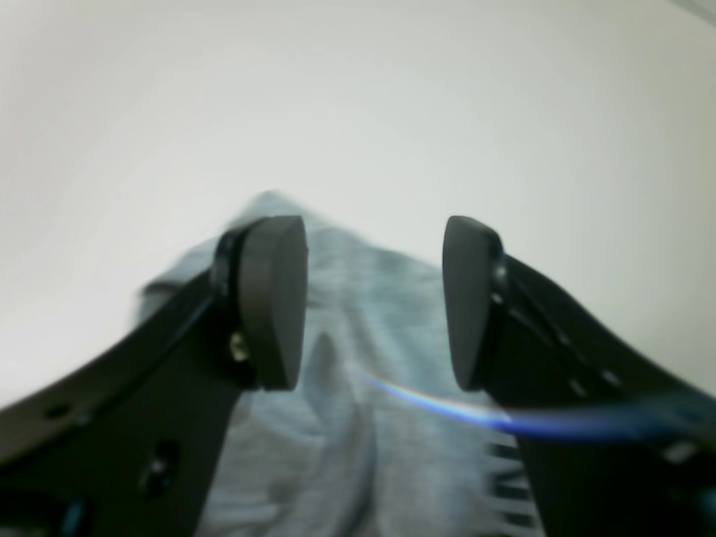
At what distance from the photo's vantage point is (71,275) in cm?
24.3

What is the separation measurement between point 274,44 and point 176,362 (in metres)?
0.288

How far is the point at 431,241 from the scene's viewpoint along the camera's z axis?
10.46 inches

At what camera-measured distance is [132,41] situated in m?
0.289

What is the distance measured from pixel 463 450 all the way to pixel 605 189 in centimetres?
21.4

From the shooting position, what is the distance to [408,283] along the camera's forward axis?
256mm

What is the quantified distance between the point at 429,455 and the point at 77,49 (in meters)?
0.339

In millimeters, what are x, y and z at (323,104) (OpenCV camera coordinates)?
(-23, -115, 289)

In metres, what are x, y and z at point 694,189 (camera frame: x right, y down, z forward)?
(0.267, -0.063, 0.299)

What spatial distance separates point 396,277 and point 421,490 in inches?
4.81

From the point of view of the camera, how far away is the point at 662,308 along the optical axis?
26.6 cm

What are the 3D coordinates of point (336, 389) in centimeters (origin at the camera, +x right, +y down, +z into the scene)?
(-1.1, 7.0, 23.7)

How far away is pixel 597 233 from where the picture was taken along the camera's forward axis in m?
0.278

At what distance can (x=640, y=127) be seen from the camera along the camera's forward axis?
0.310 meters

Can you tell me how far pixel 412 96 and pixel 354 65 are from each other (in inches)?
1.88

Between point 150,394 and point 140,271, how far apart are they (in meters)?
0.203

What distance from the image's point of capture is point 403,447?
0.751 feet

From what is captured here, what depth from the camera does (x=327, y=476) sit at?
0.736 ft
